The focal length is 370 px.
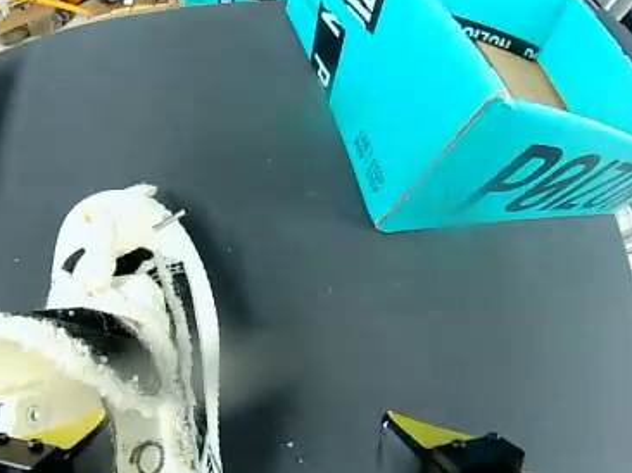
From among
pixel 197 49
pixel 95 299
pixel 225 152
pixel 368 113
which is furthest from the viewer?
pixel 197 49

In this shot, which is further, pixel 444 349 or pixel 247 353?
pixel 444 349

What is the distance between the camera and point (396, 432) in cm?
9.5

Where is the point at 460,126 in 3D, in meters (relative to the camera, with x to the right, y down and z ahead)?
(0.071, -0.054, 0.162)

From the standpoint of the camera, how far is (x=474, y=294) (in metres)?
0.28

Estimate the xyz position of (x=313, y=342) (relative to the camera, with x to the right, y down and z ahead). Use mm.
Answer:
(-1, 70, 235)

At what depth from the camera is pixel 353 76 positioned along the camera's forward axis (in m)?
0.26

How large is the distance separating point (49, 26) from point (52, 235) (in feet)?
5.92

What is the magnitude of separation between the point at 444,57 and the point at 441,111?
1.12 inches

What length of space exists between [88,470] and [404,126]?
0.22 meters

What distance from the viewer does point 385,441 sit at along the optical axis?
102mm

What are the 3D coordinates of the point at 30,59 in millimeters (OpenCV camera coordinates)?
(-299, -218, 277)

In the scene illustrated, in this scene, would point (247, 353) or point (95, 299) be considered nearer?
point (95, 299)

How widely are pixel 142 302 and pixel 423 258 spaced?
0.21 m

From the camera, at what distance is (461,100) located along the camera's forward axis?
156 mm

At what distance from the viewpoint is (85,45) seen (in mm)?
295

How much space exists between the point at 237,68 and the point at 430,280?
0.824 feet

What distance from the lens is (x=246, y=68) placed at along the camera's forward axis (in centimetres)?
31.4

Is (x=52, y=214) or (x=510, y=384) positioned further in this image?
(x=510, y=384)

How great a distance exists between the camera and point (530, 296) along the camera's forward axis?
29.2cm

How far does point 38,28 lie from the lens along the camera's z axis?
118.7 cm

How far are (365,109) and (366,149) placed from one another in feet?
0.10

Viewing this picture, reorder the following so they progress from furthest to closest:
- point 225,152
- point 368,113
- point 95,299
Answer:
point 225,152, point 368,113, point 95,299
